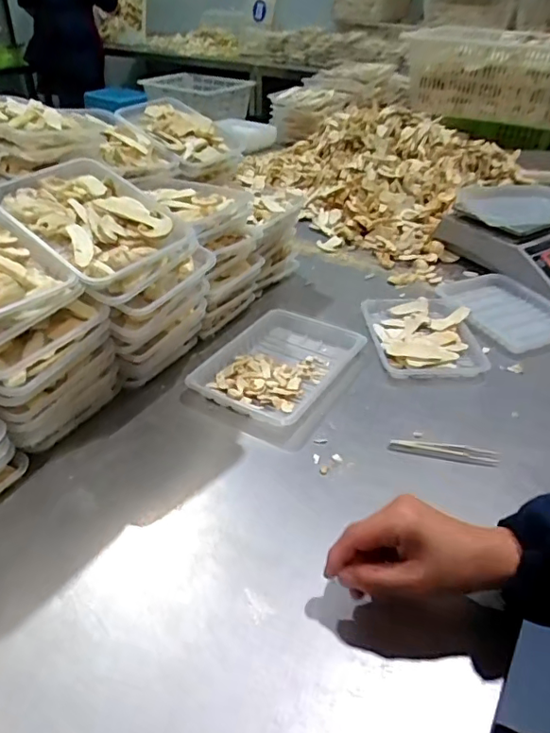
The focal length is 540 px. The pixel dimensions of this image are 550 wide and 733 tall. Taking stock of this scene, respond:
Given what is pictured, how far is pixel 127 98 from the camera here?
242.8cm

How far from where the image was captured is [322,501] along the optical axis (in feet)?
1.76

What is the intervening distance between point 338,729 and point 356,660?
5.0cm

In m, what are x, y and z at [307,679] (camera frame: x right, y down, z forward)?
(0.024, 0.228, 0.396)

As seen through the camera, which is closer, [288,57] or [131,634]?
[131,634]

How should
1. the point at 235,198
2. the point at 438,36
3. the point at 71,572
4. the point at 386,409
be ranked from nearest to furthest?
the point at 71,572 → the point at 386,409 → the point at 235,198 → the point at 438,36

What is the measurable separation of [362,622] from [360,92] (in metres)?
1.49

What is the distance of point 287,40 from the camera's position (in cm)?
239.1

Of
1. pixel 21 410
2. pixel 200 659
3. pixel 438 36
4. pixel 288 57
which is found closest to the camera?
pixel 200 659

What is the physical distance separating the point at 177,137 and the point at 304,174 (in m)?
0.40

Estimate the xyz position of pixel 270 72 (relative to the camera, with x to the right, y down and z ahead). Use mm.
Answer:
(-19, -1294, 2393)

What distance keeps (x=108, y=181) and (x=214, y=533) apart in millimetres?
379

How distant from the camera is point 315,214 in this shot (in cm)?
106.2

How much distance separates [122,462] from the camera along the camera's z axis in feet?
1.87

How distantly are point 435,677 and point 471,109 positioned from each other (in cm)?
139.1

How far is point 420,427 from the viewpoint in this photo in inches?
24.09

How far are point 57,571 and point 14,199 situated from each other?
1.171 ft

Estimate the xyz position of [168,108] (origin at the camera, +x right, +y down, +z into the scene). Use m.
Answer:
(-0.168, -0.407, 0.858)

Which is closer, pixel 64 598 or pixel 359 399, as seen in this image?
pixel 64 598

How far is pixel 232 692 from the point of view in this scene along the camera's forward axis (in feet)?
1.27

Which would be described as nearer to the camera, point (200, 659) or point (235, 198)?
point (200, 659)

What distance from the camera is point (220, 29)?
248.4 centimetres

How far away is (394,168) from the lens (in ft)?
3.57
